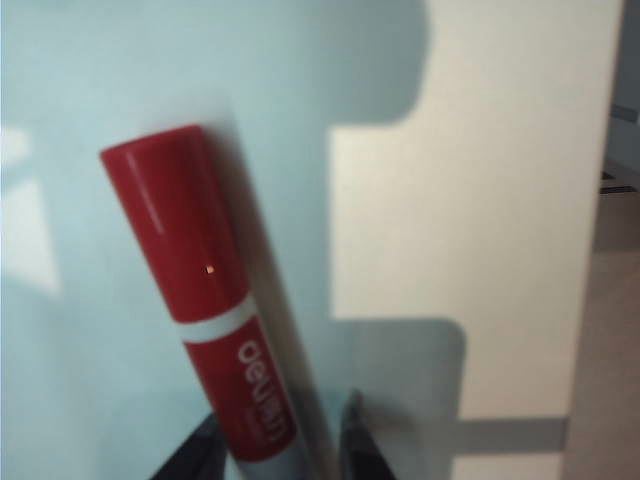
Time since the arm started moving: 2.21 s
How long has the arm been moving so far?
2.21 s
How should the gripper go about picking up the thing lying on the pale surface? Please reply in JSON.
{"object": "red marker", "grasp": "close the fingers across its narrow sides, around the middle", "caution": "it is round and may roll, and lifting it by the cap alone could pull the cap off"}
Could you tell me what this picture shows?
A red and white marker lies at a slant on a pale blue and cream surface, with the dark, blurry tips of a gripper at the bottom edge.
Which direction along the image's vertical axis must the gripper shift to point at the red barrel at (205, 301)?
Up.
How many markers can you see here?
There is one marker in view.
